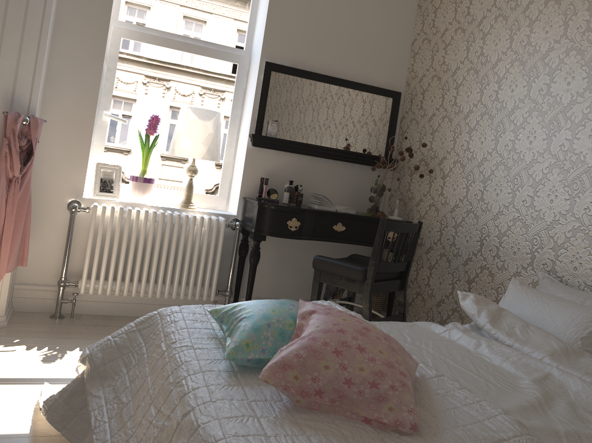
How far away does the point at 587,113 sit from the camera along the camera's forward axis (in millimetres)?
2413

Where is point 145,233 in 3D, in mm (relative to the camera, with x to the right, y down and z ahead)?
(-935, 75, 3366)

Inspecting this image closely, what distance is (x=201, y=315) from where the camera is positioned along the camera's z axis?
181cm

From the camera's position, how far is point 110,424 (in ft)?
5.01

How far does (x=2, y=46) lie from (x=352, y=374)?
7.77 feet

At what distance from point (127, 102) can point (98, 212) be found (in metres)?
0.79

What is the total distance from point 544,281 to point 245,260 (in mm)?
1869

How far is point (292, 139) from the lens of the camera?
3.62 meters

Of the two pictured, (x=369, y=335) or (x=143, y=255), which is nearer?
(x=369, y=335)

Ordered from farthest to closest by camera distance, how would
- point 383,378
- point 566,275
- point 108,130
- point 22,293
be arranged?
point 108,130 > point 22,293 > point 566,275 > point 383,378

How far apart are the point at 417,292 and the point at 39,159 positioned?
8.02 feet

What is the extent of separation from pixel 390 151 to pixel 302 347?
2469 mm

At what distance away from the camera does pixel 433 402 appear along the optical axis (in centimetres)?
133

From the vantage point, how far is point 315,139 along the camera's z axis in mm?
3679

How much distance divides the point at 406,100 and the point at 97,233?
229cm

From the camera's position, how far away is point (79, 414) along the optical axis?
1.77 metres

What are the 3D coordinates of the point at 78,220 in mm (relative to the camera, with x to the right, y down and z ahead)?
(-1292, -7, 3217)

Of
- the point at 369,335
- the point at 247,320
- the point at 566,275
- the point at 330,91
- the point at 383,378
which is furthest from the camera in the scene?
the point at 330,91

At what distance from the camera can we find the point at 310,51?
3587 millimetres

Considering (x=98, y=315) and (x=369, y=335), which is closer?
(x=369, y=335)

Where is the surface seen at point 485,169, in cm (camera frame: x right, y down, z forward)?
(107, -29, 302)

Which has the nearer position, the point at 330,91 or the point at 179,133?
the point at 179,133

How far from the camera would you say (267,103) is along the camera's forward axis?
3.53 meters
